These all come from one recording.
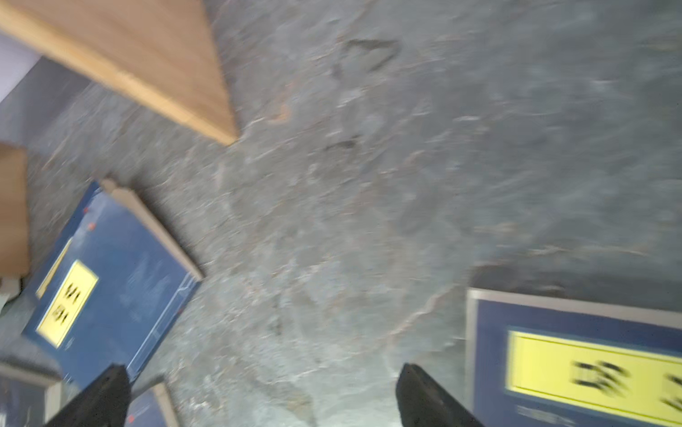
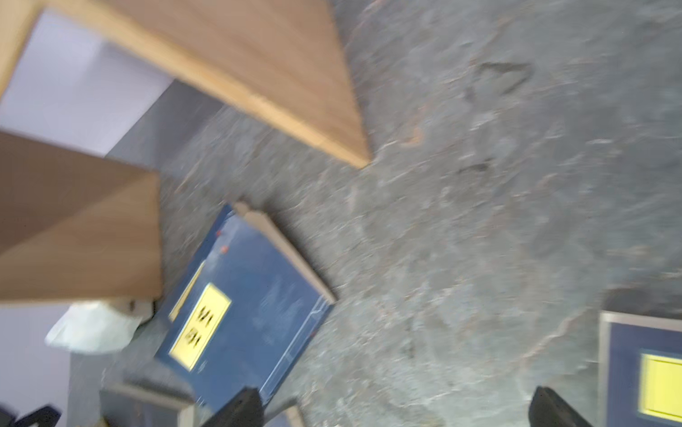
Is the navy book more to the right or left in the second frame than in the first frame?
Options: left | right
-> right
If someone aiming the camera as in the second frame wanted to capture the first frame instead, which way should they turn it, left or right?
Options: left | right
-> right
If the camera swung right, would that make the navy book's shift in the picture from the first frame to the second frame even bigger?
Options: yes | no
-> no
